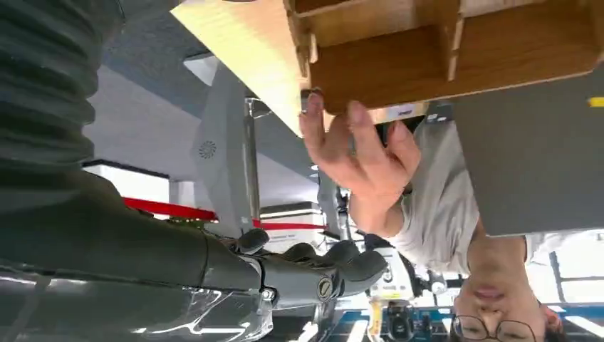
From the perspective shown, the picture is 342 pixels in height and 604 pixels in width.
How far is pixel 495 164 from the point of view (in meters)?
0.359

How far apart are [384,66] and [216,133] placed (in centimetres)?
135.0

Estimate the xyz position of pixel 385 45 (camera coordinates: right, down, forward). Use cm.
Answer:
(7.1, -10.9, 26.0)

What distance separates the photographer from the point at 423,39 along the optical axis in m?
0.251

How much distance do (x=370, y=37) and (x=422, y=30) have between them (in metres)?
0.042

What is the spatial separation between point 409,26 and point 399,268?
197.6 cm

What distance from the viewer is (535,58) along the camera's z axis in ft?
0.726

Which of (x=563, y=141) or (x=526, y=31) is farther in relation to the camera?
(x=563, y=141)

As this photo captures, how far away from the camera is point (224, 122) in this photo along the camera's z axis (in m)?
1.511

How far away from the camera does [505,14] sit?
23.5 centimetres

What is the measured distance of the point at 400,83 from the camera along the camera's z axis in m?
0.249

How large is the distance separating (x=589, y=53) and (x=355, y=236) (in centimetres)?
213.6

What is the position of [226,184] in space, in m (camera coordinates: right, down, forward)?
(-0.358, 0.050, 1.452)

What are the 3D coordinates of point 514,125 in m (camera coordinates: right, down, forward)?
(0.257, -0.058, 0.369)

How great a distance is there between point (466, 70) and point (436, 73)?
2.1cm

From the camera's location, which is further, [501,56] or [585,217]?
[585,217]

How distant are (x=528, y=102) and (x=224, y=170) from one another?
4.165ft

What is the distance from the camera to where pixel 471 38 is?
0.239 m

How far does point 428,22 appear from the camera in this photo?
0.249 metres

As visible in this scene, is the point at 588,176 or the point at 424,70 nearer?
the point at 424,70

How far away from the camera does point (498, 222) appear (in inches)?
13.16
